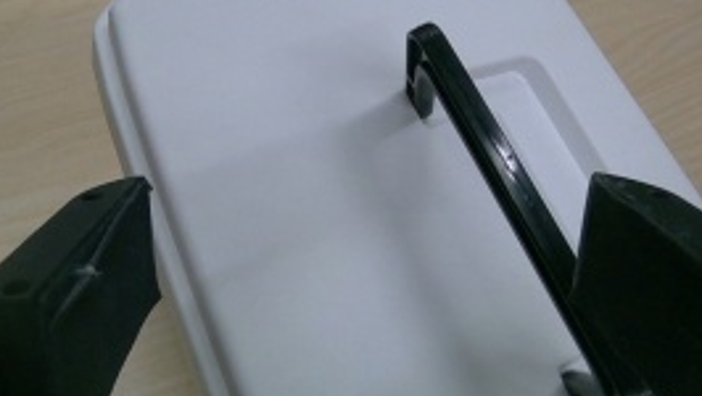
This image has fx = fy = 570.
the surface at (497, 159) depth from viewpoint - 0.149 m
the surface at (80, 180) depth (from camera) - 0.276 m
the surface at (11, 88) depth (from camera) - 0.281 m
